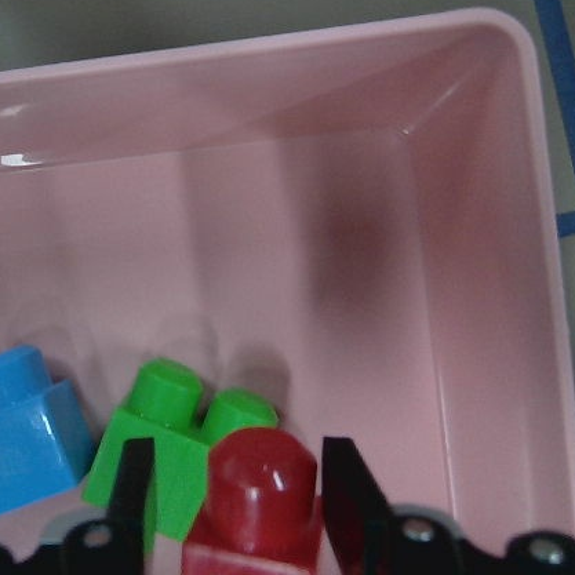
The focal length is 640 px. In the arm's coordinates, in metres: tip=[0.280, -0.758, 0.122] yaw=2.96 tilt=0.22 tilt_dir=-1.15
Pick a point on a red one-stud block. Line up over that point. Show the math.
Red one-stud block: pixel (259, 498)
Where the gripper would land: (239, 479)
Gap right in the picture ≈ 0.005 m
Gap up in the picture ≈ -0.001 m
Picture right, in the arm's axes = (cos(yaw), sin(yaw)) = (cos(2.96), sin(2.96)) = (-0.984, 0.181)
Picture up, in the arm's axes = (-sin(yaw), cos(yaw)) = (-0.181, -0.984)
Move = gap right × picture right + gap up × picture up = 0.005 × (-0.984, 0.181) + (-0.001) × (-0.181, -0.984) = (-0.005, 0.002) m
Target = tip + move = (0.280, -0.758) + (-0.005, 0.002) = (0.275, -0.756) m
Length of the move = √((-0.005)² + 0.002²) = 0.005 m
Already lined up (within 0.02 m)? 0.005 < 0.02, so yes
